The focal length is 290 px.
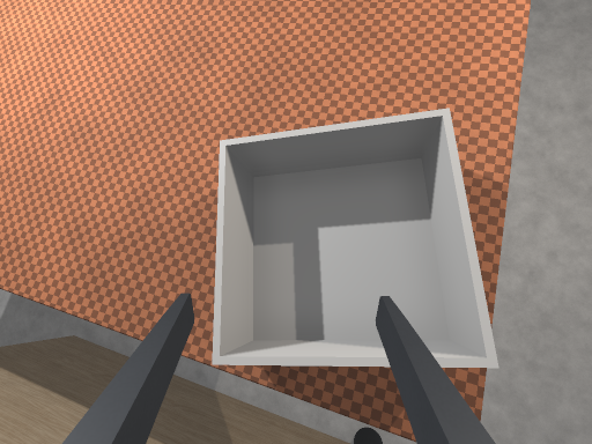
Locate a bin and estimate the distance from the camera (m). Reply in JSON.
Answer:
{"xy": [346, 245], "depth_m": 0.322}

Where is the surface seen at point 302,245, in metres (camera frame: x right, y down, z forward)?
(0.007, 0.028, 0.331)

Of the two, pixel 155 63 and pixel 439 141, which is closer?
pixel 439 141

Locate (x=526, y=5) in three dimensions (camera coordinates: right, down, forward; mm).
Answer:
(283, -266, 350)

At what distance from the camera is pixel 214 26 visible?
0.44 metres

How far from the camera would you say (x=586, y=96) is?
1.03 meters

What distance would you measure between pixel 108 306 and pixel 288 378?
0.25 metres

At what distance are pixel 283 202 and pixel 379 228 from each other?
0.382ft

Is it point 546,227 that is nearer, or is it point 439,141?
point 439,141

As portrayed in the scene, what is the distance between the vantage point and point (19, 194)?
17.36 inches

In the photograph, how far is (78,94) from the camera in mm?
468

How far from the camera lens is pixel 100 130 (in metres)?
0.44

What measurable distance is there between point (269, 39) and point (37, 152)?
0.41m

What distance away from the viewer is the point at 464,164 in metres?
0.32

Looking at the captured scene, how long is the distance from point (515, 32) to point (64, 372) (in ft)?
4.38

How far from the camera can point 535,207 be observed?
3.197 feet

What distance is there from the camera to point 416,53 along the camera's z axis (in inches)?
14.33

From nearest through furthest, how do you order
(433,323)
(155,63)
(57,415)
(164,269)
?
(433,323) < (164,269) < (155,63) < (57,415)
